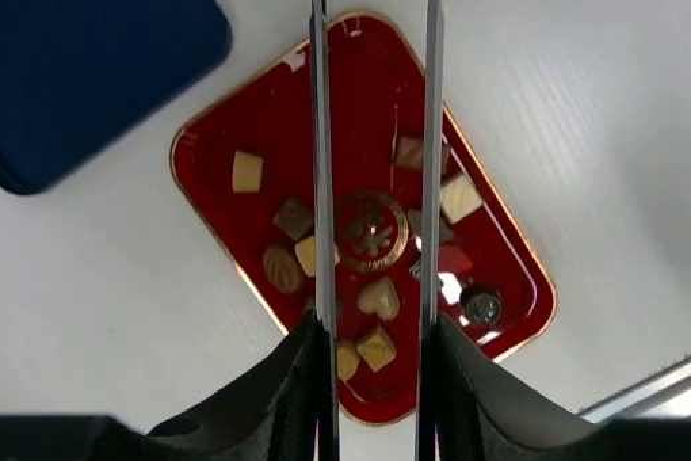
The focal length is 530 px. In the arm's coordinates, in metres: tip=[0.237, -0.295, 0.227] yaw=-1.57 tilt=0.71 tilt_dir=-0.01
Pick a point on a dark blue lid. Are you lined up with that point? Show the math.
Dark blue lid: pixel (64, 45)
Going straight down, the gripper lands at: (375, 237)
Error right in the image ≈ -0.198 m
Error up in the image ≈ 0.122 m
Image right, in the arm's axes = (cos(yaw), sin(yaw)) = (cos(-1.57), sin(-1.57)) = (0.001, -1.000)
Image up, in the arm's axes = (-sin(yaw), cos(yaw)) = (1.000, 0.001)
Move = error right · image right + error up · image up = -0.198 · (0.001, -1.000) + 0.122 · (1.000, 0.001) = (0.122, 0.198) m
New position = tip + move = (0.237, -0.295) + (0.122, 0.198) = (0.359, -0.097) m
Length of the move = √(0.122² + 0.198²) = 0.233 m
Lined up (within 0.02 m)? 0.233 ≥ 0.02, so no
